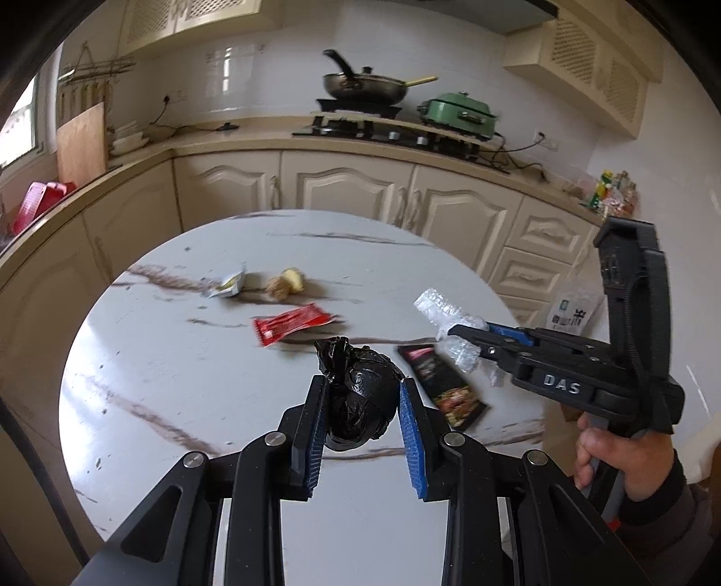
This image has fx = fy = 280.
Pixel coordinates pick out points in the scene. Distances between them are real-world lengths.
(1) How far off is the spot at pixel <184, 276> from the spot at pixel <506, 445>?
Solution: 44.1 cm
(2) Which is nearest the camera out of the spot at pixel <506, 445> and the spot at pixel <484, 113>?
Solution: the spot at pixel <506, 445>
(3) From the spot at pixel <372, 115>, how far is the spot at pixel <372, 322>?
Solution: 84.0 cm
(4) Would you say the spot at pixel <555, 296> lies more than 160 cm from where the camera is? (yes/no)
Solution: no
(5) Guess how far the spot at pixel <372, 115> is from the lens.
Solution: 78.8 cm
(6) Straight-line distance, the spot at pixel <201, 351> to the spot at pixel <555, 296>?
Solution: 143.2 cm
